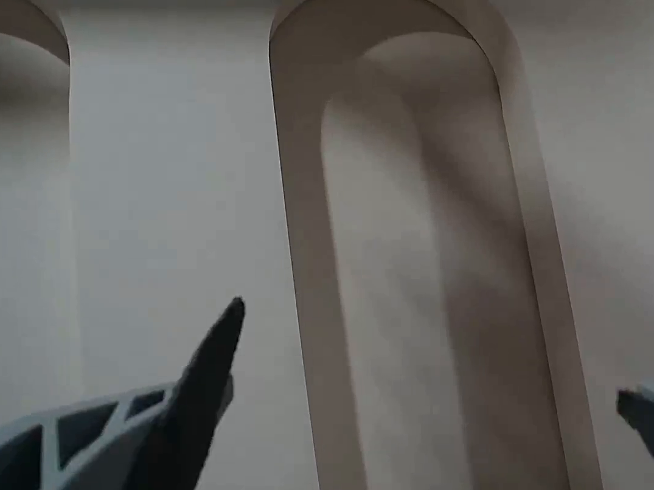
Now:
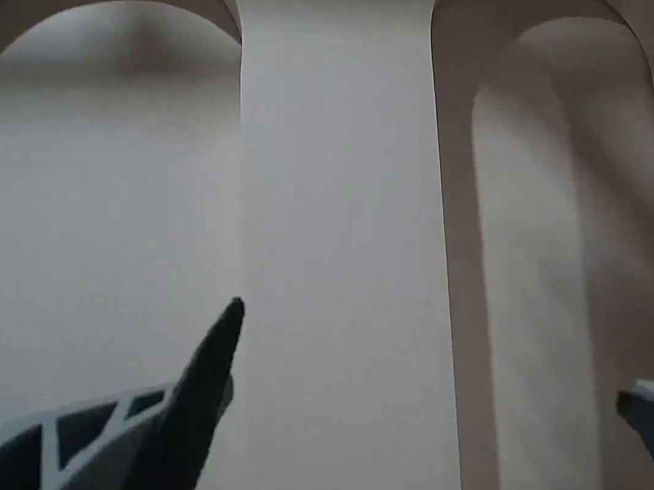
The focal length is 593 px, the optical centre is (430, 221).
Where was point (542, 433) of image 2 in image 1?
[408, 445]
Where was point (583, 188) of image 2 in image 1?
[436, 199]
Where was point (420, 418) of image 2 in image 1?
[276, 444]
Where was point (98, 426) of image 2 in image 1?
on the gripper
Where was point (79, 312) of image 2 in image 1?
out of view
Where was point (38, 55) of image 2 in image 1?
out of view
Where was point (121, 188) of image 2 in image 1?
out of view
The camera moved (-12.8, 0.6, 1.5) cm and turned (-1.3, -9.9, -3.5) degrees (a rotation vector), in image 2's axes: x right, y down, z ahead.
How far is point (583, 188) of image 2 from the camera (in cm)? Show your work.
Same point in image 1: (436, 199)
Lens distortion: small
Corrected for the turn = (436, 199) rotated by (1.3, 9.9, 3.5) degrees = (541, 189)
Shift in x = 541 − 583 = -42 px
Pixels from centre = 541 − 430 = 111 px
Depth = (focal length × move right − pixels from centre × move ahead) ÷ shift = (593 × (-12.8) − 111 × 1.5) ÷ (-42) = (-7590.4 − 166.5) ÷ (-42) = -7756.9 ÷ (-42) = 184.7 cm
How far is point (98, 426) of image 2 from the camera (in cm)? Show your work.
Same point in image 1: it moves with the camera, so can't triangulate
Estimated depth ≈ 8.2 cm
